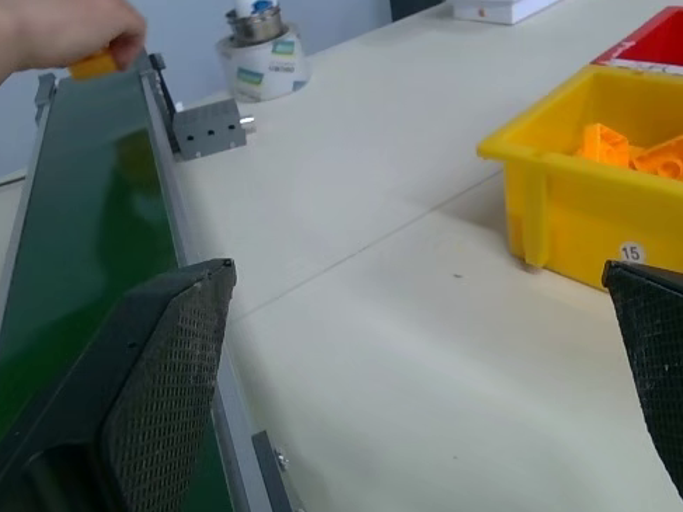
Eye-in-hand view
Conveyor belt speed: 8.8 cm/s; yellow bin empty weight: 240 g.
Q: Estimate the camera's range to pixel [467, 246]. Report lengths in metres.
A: 0.336 metres
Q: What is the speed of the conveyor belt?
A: The conveyor belt's speed is 8.8 cm/s.
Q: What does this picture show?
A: A hand holds a small orange object over the far end of a green conveyor belt, beside a white table with a yellow bin of orange pieces, seen between two dark gripper fingers.
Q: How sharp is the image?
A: Slightly soft and a little blurry.
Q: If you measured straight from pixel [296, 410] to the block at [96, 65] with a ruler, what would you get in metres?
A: 0.289 metres
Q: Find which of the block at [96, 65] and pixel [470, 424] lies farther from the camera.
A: the block at [96, 65]
